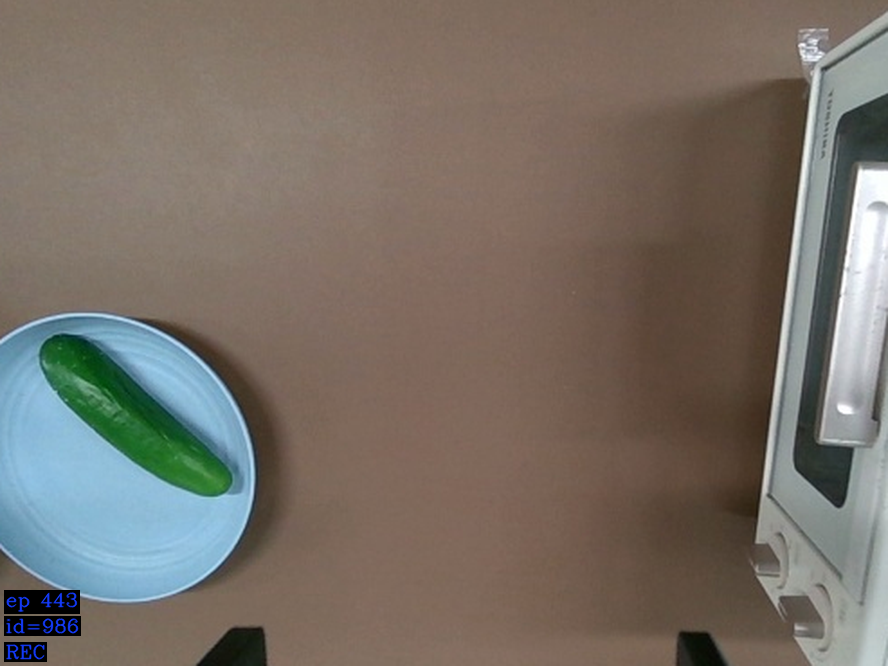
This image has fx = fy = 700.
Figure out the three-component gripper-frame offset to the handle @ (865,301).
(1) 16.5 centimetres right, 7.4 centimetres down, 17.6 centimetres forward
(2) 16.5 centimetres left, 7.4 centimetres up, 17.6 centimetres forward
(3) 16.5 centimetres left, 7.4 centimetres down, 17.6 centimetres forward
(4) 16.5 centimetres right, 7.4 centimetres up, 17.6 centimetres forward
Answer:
(4)
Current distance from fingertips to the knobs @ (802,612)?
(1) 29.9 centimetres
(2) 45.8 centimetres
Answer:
(1)
